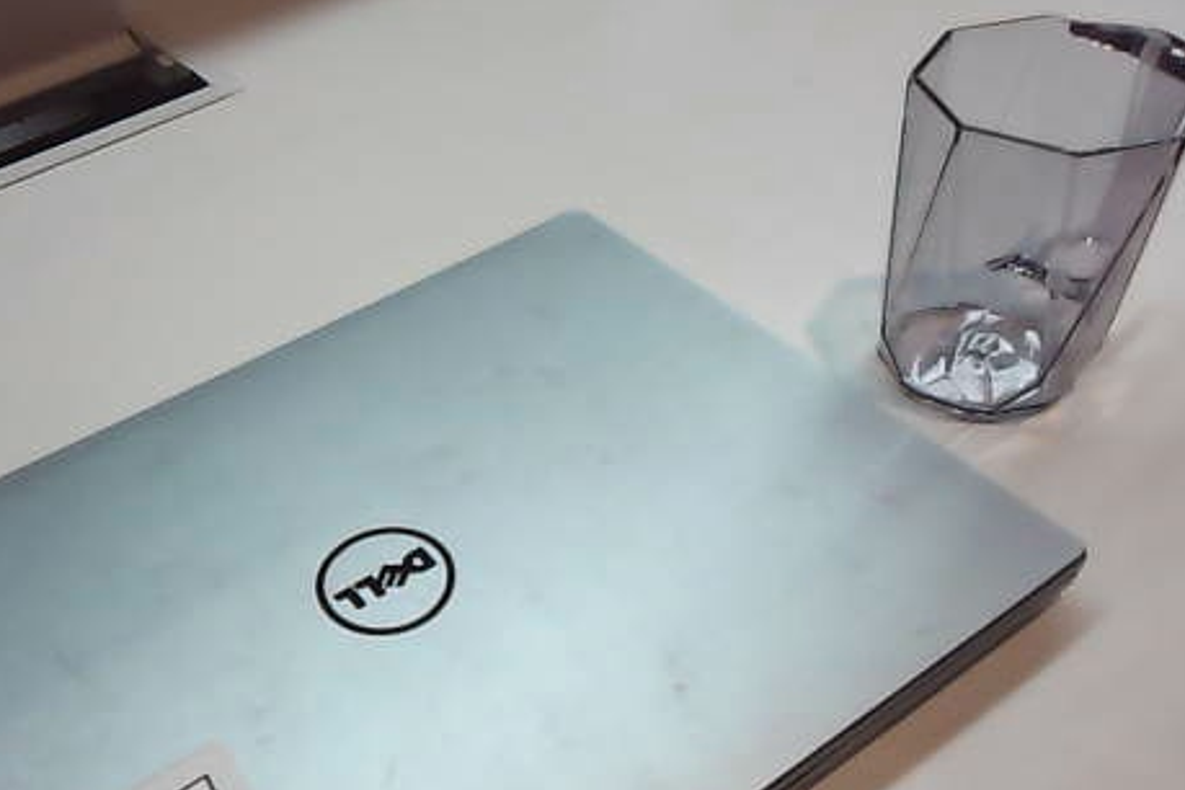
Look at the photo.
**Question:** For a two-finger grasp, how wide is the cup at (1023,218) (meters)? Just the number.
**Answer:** 0.074

